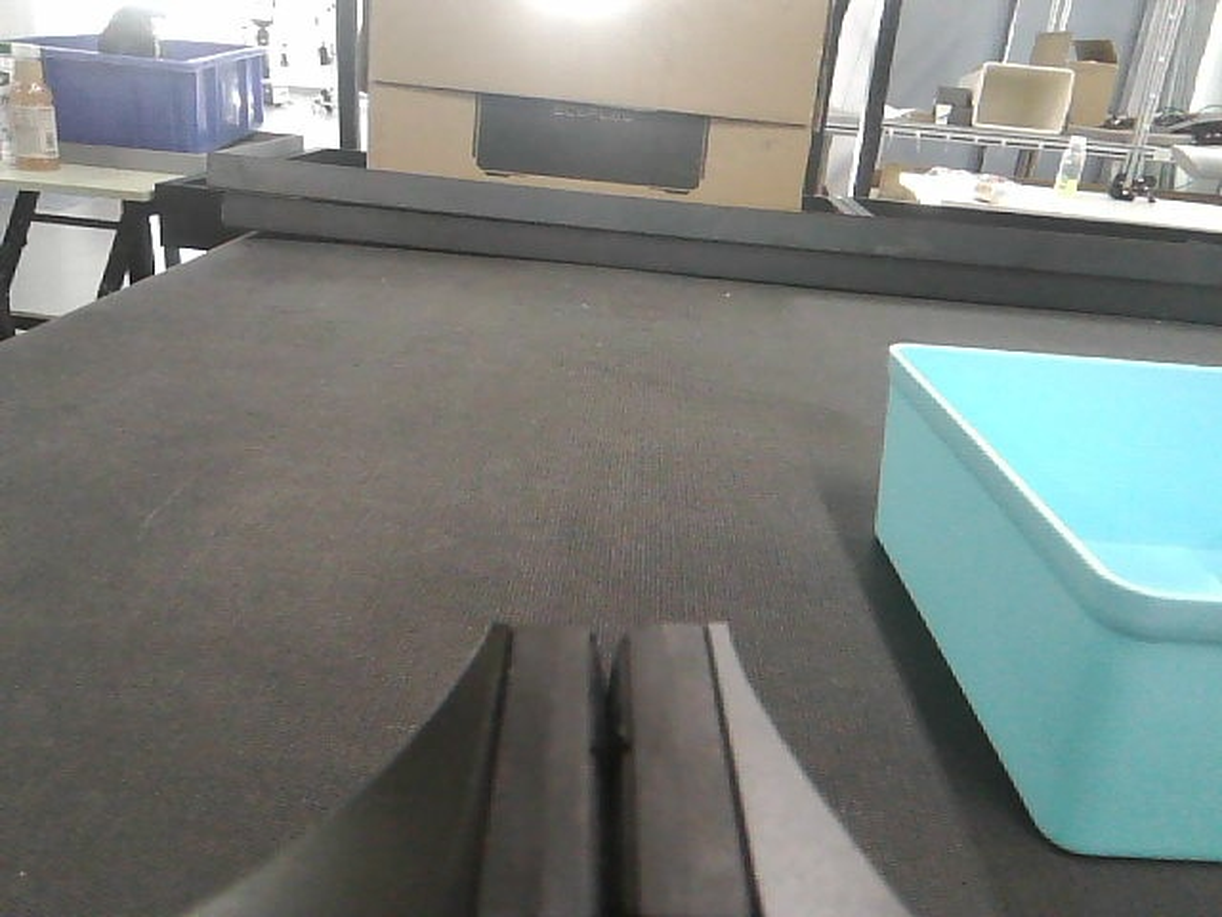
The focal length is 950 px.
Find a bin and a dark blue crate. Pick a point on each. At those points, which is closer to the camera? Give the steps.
Bin: at (1041, 575), depth ~ 30.5 cm
Dark blue crate: at (144, 90), depth ~ 151.9 cm
Comparison: 30.5 < 151.9
Answer: bin
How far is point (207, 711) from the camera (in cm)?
33.0
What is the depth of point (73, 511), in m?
0.450
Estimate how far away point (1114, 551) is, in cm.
48.7
